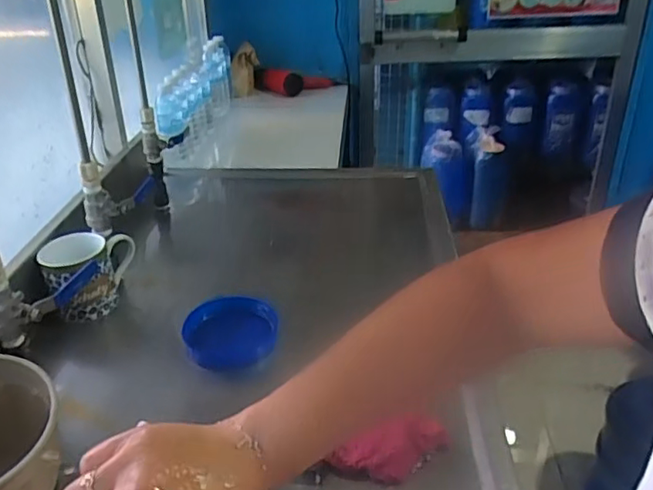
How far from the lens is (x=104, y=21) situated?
1.062 metres

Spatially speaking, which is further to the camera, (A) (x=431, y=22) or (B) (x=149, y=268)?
(A) (x=431, y=22)

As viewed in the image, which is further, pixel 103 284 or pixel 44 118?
pixel 44 118

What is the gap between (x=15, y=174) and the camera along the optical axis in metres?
0.886

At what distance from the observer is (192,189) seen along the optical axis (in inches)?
49.87

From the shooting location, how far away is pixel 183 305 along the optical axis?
1.037 meters

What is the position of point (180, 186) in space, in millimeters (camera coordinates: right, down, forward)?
(-325, -130, 1258)

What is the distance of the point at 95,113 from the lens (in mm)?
1098

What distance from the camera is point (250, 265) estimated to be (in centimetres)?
112.1

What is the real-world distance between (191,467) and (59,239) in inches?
21.78

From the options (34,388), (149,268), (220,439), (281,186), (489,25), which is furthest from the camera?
(489,25)

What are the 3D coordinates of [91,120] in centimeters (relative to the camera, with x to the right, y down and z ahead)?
(-45.7, -24.2, 109.0)

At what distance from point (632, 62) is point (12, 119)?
217.2cm

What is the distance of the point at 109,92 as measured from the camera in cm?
111.1

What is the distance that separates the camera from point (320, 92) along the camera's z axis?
191.7cm

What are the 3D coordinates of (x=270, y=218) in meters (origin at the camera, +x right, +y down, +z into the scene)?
(-0.110, -0.052, 1.124)

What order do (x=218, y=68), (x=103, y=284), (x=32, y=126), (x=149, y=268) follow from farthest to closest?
(x=218, y=68)
(x=149, y=268)
(x=32, y=126)
(x=103, y=284)

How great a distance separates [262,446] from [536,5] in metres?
1.933

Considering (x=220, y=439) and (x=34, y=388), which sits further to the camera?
(x=34, y=388)

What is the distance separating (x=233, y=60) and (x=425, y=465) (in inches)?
59.10

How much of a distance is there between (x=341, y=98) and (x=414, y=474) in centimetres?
163.2

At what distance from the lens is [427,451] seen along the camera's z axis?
1.950 feet

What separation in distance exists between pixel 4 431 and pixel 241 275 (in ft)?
1.854
